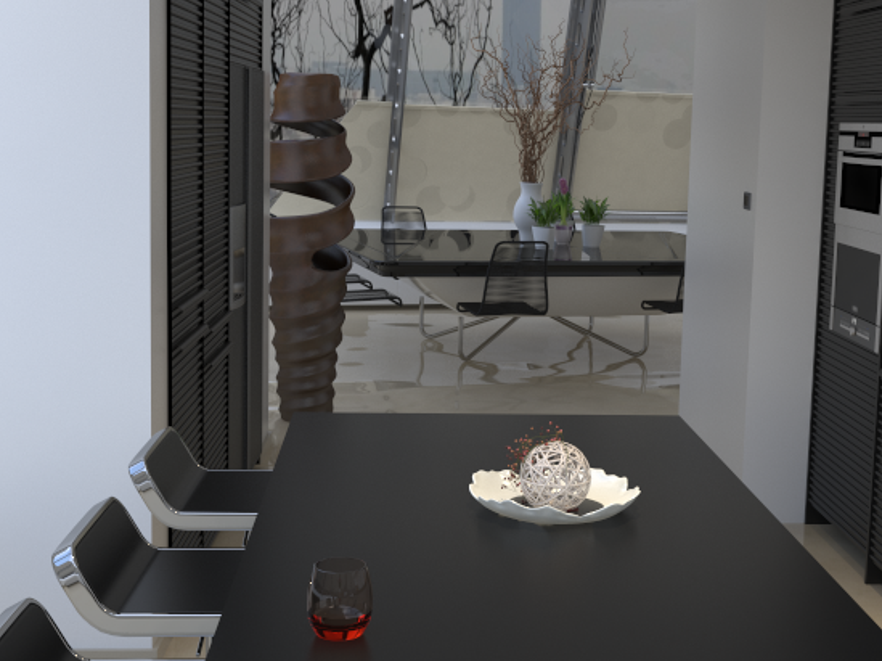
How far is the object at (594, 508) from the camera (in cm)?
283.1
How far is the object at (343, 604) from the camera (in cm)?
209.2
